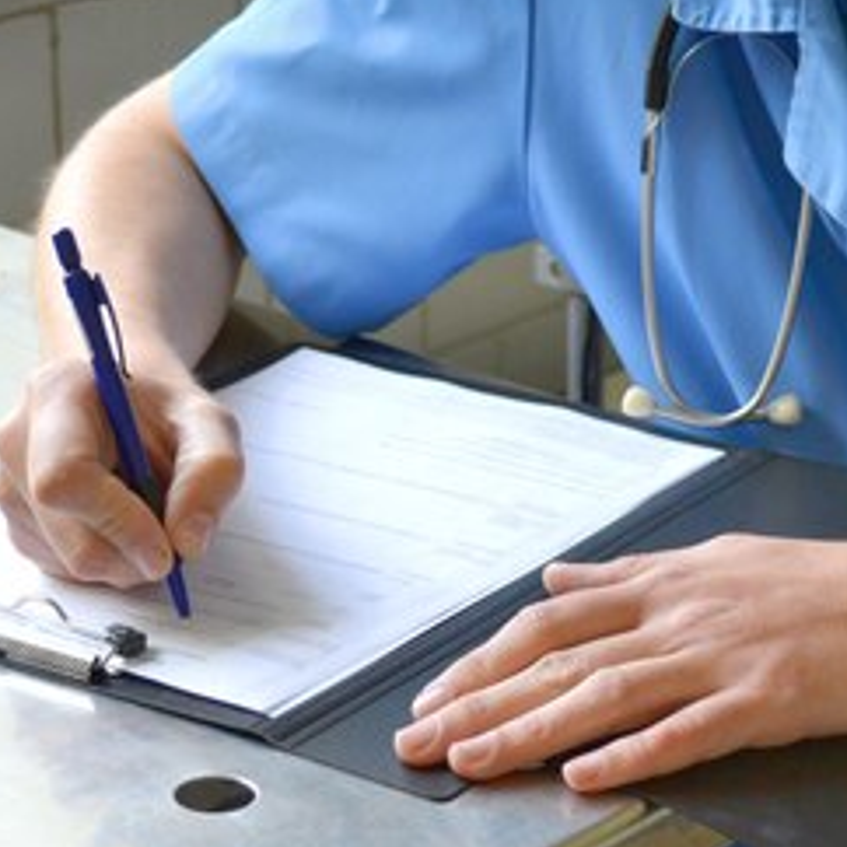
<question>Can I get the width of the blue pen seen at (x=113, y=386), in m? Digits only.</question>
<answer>0.010</answer>
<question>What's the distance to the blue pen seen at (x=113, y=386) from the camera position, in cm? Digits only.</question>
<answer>157.0</answer>
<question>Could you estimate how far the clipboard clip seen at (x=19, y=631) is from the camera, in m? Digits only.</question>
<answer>1.520</answer>
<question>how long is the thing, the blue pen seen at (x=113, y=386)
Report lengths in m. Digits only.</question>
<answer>0.136</answer>
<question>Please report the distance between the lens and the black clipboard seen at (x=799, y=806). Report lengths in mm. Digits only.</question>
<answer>1443</answer>
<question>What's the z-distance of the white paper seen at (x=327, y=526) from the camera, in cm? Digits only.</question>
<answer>160.1</answer>
